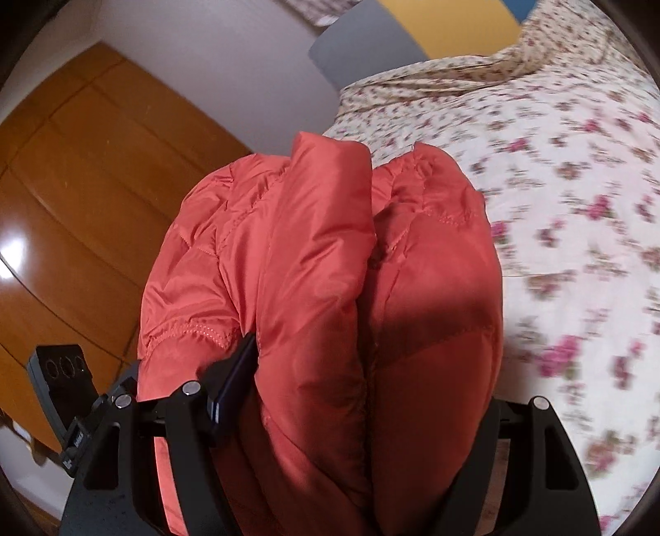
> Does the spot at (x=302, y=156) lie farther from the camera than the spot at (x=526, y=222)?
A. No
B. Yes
A
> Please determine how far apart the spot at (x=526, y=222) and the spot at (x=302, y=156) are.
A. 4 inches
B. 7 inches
B
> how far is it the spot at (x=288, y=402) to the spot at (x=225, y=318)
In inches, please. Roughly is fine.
2 inches.
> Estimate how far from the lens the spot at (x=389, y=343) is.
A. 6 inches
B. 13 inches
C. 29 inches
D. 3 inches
D
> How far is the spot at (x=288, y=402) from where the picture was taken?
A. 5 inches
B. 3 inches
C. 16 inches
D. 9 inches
B
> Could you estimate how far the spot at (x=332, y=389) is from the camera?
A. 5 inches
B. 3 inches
B
